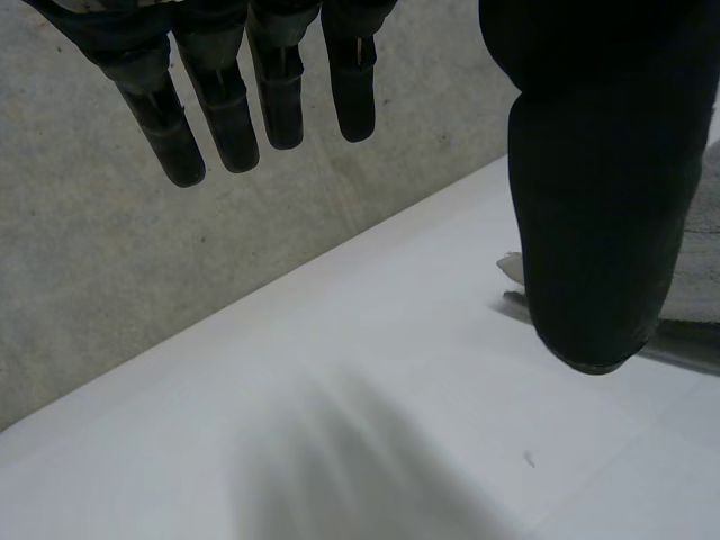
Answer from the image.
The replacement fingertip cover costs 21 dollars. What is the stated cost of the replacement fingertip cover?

21 dollars.

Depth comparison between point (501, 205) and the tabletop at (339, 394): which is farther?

point (501, 205)

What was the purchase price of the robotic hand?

The purchase price cannot be determined from the photo.

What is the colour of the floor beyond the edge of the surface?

Grey.

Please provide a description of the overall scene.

A black robotic hand with several fingers extends from the top of the view over a smooth white surface. A mottled grey floor is visible beyond the edge of that surface, and a grey object is partly hidden behind the large digit at the right. A soft shadow falls across the lower part of the surface.

